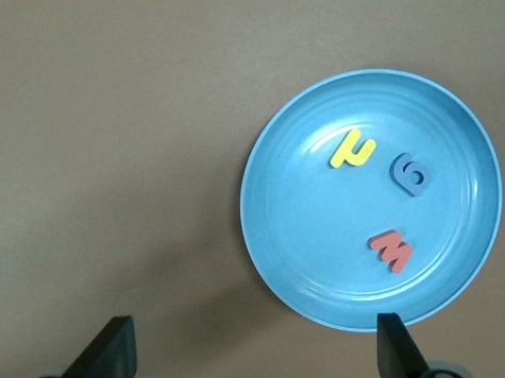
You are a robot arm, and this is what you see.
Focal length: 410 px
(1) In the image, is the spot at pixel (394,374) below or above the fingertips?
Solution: The spot at pixel (394,374) appears below the fingertips in the image.
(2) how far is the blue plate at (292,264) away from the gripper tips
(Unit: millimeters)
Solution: I estimate 155 millimeters.
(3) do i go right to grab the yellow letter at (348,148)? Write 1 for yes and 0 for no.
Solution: 1
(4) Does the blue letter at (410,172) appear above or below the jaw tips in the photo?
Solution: In the photo, the blue letter at (410,172) is above the jaw tips.
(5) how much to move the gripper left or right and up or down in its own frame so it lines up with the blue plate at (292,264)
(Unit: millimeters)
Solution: The gripper should go 19 millimeters right and 31 millimeters down.
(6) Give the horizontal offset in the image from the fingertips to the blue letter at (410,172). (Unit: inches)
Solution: Approximately 4.3 inches right.
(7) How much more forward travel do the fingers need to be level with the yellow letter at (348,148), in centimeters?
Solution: Approximately 15.3 centimeters.
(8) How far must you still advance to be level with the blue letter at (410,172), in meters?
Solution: It's 0.156 meters.
